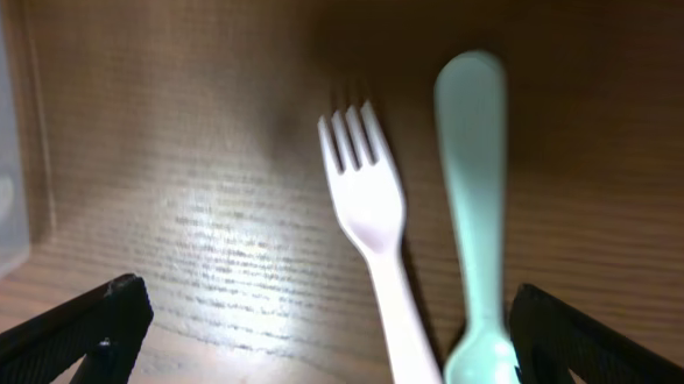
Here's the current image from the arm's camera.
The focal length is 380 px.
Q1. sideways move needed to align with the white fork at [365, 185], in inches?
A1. About 0.6 inches right, I think.

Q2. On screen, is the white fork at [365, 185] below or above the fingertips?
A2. In the image, the white fork at [365, 185] is above the fingertips.

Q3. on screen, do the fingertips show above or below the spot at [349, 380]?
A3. In the photo, the fingertips are above the spot at [349, 380].

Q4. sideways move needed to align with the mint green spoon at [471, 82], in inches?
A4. About 2.0 inches right, I think.

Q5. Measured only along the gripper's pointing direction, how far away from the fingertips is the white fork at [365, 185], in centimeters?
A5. It's 5.6 centimeters.

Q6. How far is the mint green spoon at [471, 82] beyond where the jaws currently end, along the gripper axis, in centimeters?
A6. Still 6.2 centimeters.

